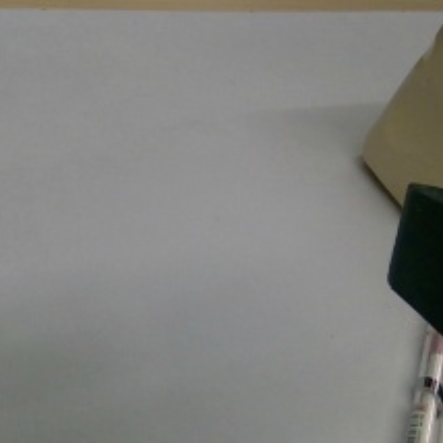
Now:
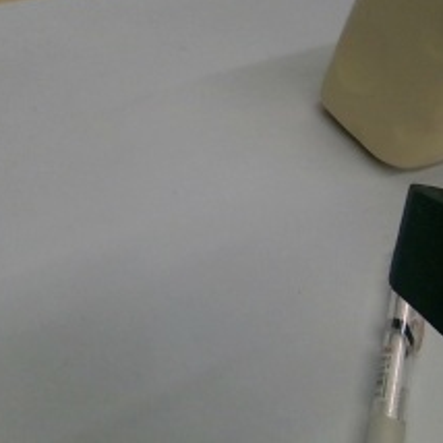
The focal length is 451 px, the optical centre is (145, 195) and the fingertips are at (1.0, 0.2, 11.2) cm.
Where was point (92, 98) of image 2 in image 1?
[141, 114]
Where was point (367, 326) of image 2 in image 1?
[398, 381]
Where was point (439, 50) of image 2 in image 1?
out of view
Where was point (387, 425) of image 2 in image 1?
out of view
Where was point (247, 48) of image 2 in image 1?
[294, 93]
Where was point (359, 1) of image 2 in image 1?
[419, 65]
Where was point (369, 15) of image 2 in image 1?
[429, 80]
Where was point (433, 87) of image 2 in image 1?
out of view
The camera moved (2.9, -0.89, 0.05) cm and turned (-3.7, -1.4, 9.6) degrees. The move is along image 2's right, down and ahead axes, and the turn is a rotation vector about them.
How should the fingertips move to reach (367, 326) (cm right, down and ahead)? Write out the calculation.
Same point in image 1: (398, 381)
Lens distortion: small
With the camera's turn undone = (398, 381) rotated by (3.7, 1.4, -9.6) degrees = (432, 305)
Disparity in x = 432 - 367 = 65 px
Pixels from centre = 432 - 145 = 287 px
Depth = (focal length * move right - pixels from centre * move ahead) / disparity = (451 * 2.9 - 287 * 0.05) / 65 = (1307.9 - 14.35) / 65 = 1293.55 / 65 = 19.9 cm
Right of the camera = (x - centre x) * depth / focal length = (367 - 145) * 19.9 / 451 = 9.8 cm
Down from the camera = (y - centre y) * depth / focal length = (326 - 195) * 19.9 / 451 = 5.8 cm
Offset = (right, down, depth) - fingertips = (9.8, 5.8, 19.9) - (1.0, 0.2, 11.2) = (8.8, 5.6, 8.7) cm
Would closing now pinch that exact spot? no
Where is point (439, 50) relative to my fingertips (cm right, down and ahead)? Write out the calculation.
Same point in image 1: out of view, so can't triangulate
Depth by eye ≈ 20.3 cm
Right of the camera ≈ 13.4 cm
Down from the camera ≈ -6.6 cm
Offset = (right, down, depth) - fingertips = (13.4, -6.6, 20.3) - (1.0, 0.2, 11.2) = (12.4, -6.8, 9.1) cm
Would closing now pinch that exact spot? no
